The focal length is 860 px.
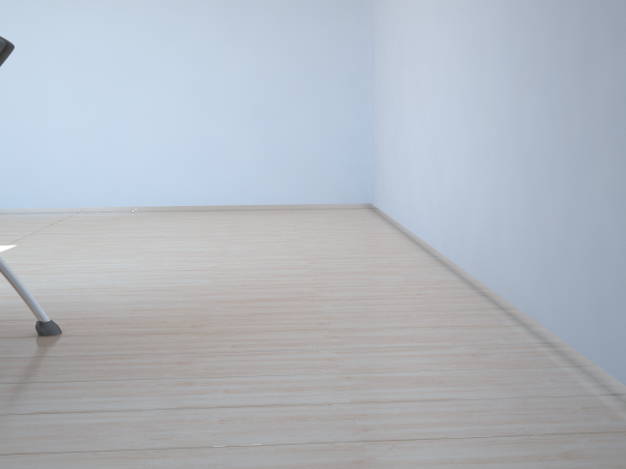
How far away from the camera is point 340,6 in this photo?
22.0 feet

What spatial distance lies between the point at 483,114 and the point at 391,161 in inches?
96.9

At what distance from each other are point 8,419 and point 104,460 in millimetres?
377

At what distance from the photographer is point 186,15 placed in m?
6.64

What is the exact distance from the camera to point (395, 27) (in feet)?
18.0

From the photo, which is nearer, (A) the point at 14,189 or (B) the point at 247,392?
(B) the point at 247,392

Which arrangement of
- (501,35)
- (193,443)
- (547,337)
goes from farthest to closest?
1. (501,35)
2. (547,337)
3. (193,443)

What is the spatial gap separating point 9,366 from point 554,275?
157 cm

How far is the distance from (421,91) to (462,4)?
3.35ft

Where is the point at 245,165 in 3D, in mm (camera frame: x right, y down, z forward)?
(-535, -544, 6809)

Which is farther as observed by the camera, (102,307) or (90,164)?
(90,164)

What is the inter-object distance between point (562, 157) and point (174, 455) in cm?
137

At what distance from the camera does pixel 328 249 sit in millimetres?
4584

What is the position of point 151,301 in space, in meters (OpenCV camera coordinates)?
(-0.61, 0.25, 3.27)

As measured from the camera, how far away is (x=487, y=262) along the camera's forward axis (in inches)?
129

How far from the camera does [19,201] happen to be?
6.75 m

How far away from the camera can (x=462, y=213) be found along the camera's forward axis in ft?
12.0

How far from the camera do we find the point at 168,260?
4275 millimetres

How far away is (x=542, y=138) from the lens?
8.48 ft

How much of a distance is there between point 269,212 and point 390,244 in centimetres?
205

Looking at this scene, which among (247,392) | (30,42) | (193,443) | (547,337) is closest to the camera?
(193,443)

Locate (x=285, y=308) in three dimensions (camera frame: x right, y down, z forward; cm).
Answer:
(-10, 27, 310)
